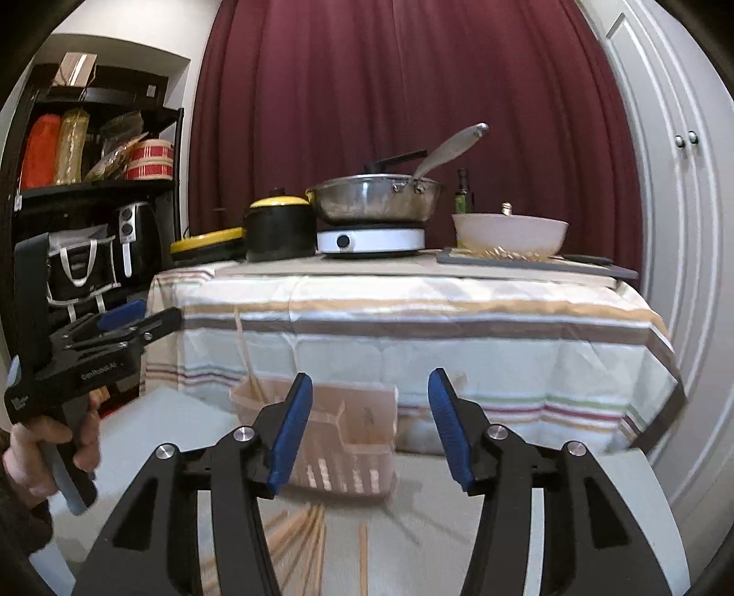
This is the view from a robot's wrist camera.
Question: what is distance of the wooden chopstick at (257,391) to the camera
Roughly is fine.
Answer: Approx. 33cm

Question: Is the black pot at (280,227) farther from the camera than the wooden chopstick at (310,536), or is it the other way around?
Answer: The black pot

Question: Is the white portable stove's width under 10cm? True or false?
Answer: True

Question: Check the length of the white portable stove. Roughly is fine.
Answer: Approx. 24cm

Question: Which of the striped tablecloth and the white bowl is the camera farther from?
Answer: The white bowl

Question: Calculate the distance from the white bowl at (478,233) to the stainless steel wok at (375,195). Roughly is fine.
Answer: Approx. 20cm

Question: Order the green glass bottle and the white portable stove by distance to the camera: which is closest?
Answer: The white portable stove

